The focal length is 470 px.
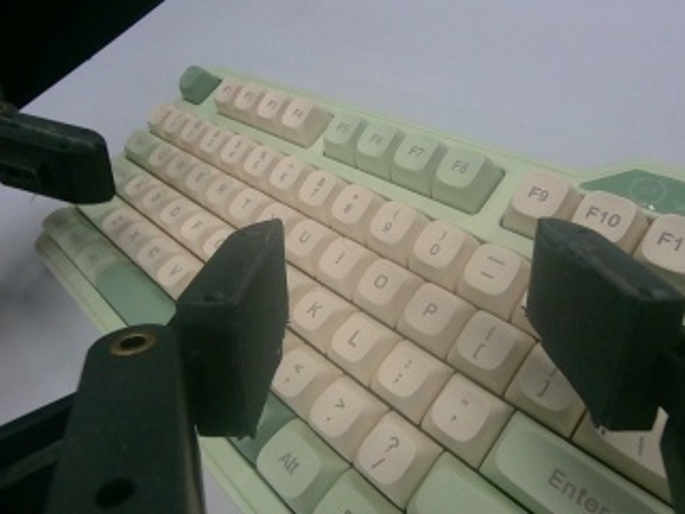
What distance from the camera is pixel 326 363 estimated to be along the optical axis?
0.14m

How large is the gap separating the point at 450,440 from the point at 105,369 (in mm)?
81

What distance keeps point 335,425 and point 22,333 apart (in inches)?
8.09

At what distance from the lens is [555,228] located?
85 millimetres

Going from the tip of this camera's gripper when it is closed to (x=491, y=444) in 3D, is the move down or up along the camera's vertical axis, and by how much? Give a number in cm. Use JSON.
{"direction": "down", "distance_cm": 3.8}

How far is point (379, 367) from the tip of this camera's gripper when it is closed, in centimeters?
3.2

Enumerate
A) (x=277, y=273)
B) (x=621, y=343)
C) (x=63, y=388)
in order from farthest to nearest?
(x=63, y=388)
(x=277, y=273)
(x=621, y=343)

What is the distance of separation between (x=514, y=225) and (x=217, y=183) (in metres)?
0.13

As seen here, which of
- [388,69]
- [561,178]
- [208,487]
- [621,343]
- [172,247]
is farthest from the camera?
[388,69]

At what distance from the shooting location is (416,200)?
0.16 metres

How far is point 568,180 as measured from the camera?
141 millimetres

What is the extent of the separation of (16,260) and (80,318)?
87 mm

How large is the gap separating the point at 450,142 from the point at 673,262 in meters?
0.09

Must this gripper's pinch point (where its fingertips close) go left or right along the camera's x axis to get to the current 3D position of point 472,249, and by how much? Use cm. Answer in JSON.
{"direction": "right", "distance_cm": 2.2}

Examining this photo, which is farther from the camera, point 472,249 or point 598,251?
point 472,249

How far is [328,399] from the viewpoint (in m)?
0.13

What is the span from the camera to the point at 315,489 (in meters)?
0.12

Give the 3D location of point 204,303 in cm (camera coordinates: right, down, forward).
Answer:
(-2.1, 0.7, 7.4)

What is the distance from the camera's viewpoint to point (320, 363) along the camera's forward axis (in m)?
0.14

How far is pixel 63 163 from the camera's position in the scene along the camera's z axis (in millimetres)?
171

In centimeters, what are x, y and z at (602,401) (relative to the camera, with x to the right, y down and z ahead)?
(4.1, 2.3, 6.9)

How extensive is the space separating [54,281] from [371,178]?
197 millimetres

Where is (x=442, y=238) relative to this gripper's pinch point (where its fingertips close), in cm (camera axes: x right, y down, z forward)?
(1.4, -1.2, 3.0)

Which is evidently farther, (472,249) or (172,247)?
(172,247)

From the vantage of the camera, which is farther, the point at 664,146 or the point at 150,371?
the point at 664,146

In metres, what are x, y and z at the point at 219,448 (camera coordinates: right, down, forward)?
(-0.037, 0.058, 0.143)

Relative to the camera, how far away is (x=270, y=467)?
128 millimetres
